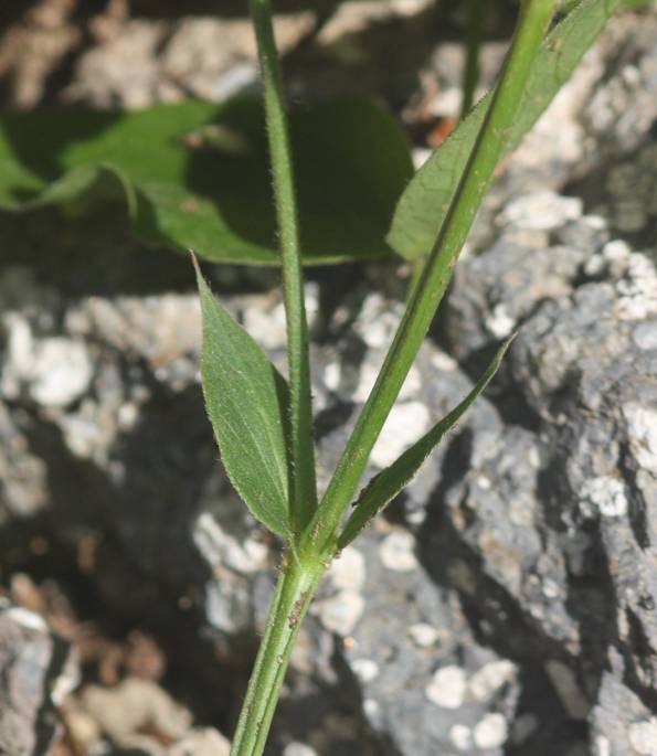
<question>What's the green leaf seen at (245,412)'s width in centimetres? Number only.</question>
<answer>0.9</answer>
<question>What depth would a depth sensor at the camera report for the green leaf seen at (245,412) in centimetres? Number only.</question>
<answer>19.2</answer>
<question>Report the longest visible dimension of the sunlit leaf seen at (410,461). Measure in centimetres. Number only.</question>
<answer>3.0</answer>
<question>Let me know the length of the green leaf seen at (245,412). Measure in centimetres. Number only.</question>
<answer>3.2</answer>
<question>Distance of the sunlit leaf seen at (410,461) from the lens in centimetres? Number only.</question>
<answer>18.5</answer>
